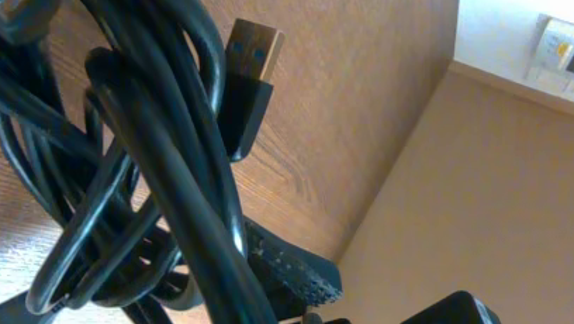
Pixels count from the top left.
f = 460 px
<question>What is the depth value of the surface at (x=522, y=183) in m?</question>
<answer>0.852 meters</answer>
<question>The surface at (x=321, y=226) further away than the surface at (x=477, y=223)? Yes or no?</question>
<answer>no</answer>
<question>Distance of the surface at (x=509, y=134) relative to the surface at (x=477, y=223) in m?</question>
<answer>0.187 meters</answer>
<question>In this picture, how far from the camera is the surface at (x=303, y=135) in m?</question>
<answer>0.464 meters</answer>
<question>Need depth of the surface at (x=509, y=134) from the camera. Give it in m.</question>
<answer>0.884 meters</answer>
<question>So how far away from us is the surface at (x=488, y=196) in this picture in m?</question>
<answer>0.862 meters</answer>
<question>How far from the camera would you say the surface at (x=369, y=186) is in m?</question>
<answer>0.812 meters</answer>
